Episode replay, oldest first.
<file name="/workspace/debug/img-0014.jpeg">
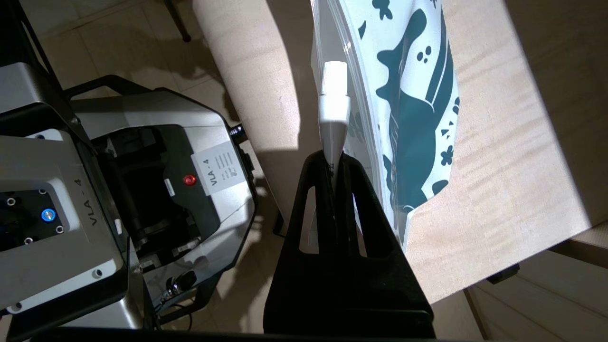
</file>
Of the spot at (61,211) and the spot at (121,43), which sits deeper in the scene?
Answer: For the spot at (61,211) versus the spot at (121,43), the deeper object is the spot at (121,43).
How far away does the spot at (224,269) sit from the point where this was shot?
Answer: From where the picture was taken, the spot at (224,269) is about 73.9 centimetres away.
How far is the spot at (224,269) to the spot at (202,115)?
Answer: In the real scene, the spot at (224,269) and the spot at (202,115) are separated by 37.1 centimetres, point to point.
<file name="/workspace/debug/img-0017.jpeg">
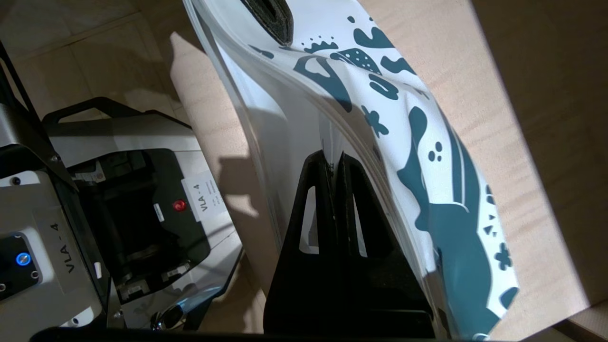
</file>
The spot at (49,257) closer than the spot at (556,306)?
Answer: No
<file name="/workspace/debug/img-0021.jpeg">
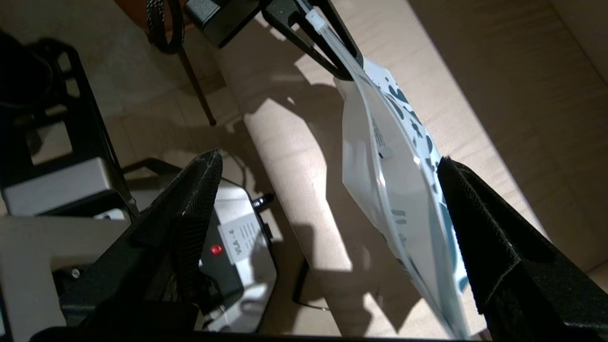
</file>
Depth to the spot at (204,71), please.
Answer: The distance between the lens and the spot at (204,71) is 113.3 centimetres.
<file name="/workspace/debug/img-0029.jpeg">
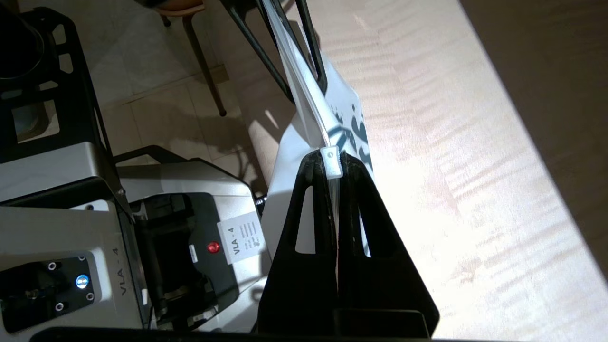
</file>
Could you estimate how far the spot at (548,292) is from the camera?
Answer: Relative to the camera, the spot at (548,292) sits at a depth of 22.6 centimetres.
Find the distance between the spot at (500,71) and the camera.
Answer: The camera sees the spot at (500,71) at a depth of 25.9 centimetres.
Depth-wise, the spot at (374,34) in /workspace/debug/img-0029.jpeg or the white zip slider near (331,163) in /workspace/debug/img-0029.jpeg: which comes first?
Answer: The spot at (374,34) in /workspace/debug/img-0029.jpeg and the white zip slider near (331,163) in /workspace/debug/img-0029.jpeg differ in depth, and the closer of them is the white zip slider near (331,163) in /workspace/debug/img-0029.jpeg.
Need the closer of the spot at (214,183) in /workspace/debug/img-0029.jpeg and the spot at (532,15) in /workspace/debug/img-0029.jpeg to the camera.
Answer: Comparing the spot at (214,183) in /workspace/debug/img-0029.jpeg with the spot at (532,15) in /workspace/debug/img-0029.jpeg, the nearer to the camera is the spot at (532,15) in /workspace/debug/img-0029.jpeg.
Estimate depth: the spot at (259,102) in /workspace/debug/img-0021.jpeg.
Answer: The depth of the spot at (259,102) in /workspace/debug/img-0021.jpeg is 30.9 centimetres.
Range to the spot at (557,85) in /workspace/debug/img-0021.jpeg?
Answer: The spot at (557,85) in /workspace/debug/img-0021.jpeg is at a depth of 32.0 centimetres.
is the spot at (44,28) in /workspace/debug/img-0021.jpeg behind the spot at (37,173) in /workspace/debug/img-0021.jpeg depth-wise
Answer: Yes
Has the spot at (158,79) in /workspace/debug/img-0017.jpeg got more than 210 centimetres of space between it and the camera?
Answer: No
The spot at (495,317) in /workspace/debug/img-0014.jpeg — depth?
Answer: The camera's distance to the spot at (495,317) in /workspace/debug/img-0014.jpeg comes out to 90.7 centimetres.
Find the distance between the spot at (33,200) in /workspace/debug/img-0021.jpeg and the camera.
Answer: The spot at (33,200) in /workspace/debug/img-0021.jpeg lies at roughly 43.7 centimetres from the camera.
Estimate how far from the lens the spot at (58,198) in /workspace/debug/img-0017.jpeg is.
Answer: Along the camera's viewing axis, the spot at (58,198) in /workspace/debug/img-0017.jpeg is 38.2 centimetres out.
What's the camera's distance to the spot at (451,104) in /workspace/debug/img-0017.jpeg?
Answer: Relative to the camera, the spot at (451,104) in /workspace/debug/img-0017.jpeg sits at a depth of 21.1 centimetres.
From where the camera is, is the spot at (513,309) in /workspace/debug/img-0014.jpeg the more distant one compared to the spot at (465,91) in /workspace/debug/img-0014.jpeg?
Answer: Yes
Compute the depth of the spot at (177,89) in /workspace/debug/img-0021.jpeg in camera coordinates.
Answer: Along the camera's viewing axis, the spot at (177,89) in /workspace/debug/img-0021.jpeg is 111.8 centimetres out.
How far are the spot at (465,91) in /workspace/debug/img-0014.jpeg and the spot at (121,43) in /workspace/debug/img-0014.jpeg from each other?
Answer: The segment joining the spot at (465,91) in /workspace/debug/img-0014.jpeg and the spot at (121,43) in /workspace/debug/img-0014.jpeg has a length of 105.1 centimetres.
